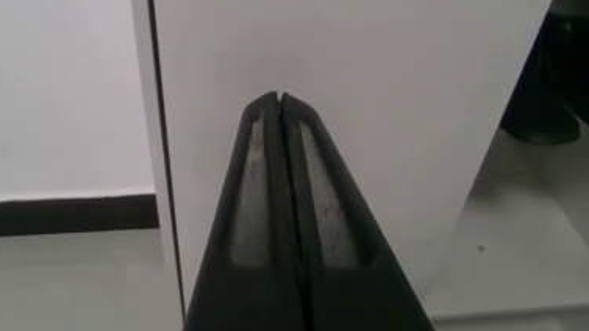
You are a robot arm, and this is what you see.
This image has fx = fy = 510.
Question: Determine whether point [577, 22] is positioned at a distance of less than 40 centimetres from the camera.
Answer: No.

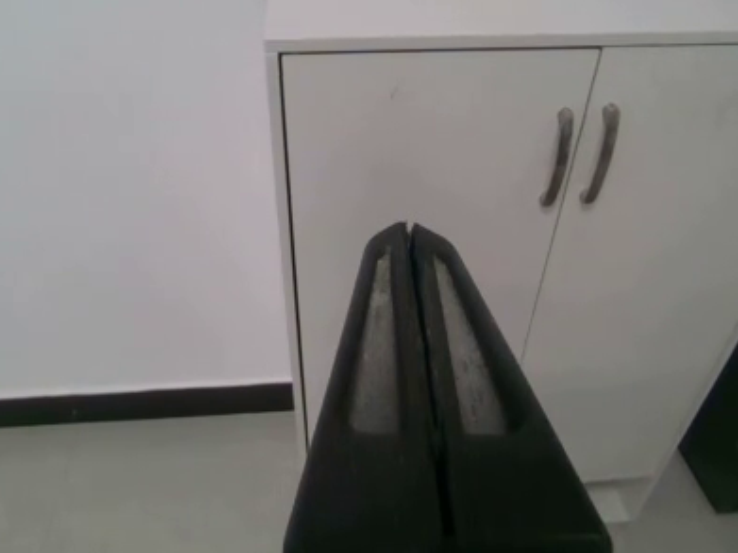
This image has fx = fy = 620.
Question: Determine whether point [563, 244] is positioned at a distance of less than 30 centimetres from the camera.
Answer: No.

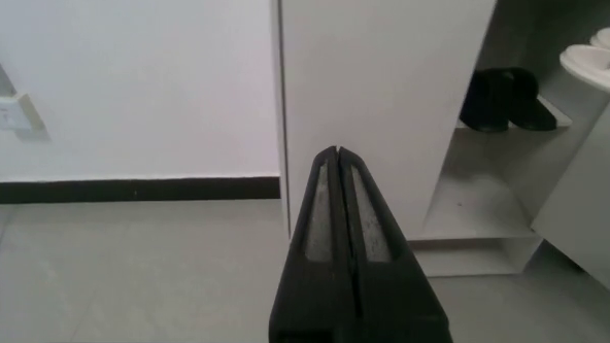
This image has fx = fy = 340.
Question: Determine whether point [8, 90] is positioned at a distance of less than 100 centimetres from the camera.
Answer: Yes.

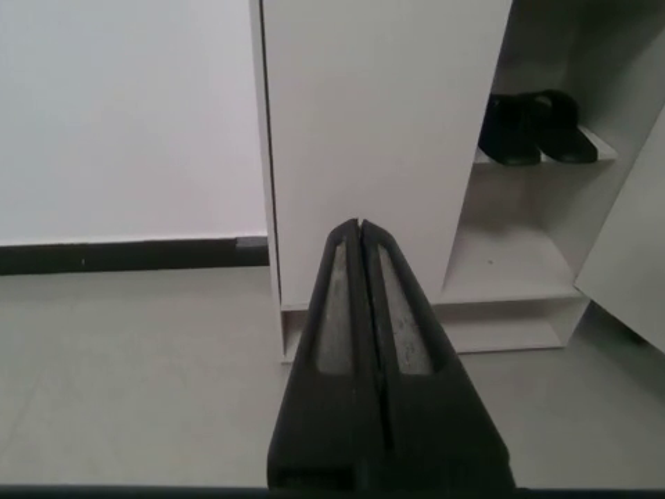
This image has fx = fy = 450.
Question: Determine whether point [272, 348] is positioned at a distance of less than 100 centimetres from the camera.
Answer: Yes.

